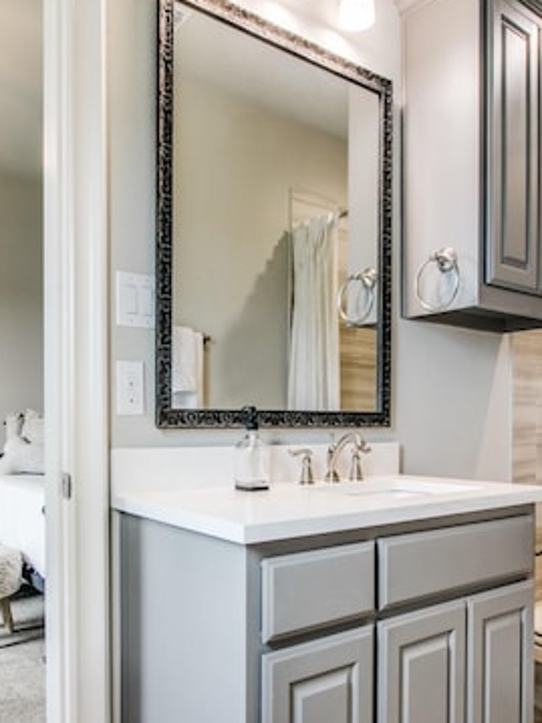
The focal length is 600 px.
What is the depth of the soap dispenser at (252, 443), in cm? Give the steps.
Edge pixels: (252, 405), (251, 491)
Actual span ≈ 21.6 cm
Span in the image = √((252 - 251)² + (491 - 405)²) = 86 px
Depth = focal length × actual span / span in the image = 600 × 21.6 / 86 = 150.7 cm
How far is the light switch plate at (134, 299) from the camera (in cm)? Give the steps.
Edge pixels: (134, 272), (134, 328)
Actual span ≈ 13.5 cm
Span in the image = 328 - 272 = 56 px
Depth = focal length × actual span / span in the image = 600 × 13.5 / 56 = 144.6 cm
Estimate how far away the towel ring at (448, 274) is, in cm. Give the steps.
Edge pixels: (440, 248), (440, 310)
Actual span ≈ 18.9 cm
Span in the image = 310 - 248 = 62 px
Depth = focal length × actual span / span in the image = 600 × 18.9 / 62 = 182.9 cm
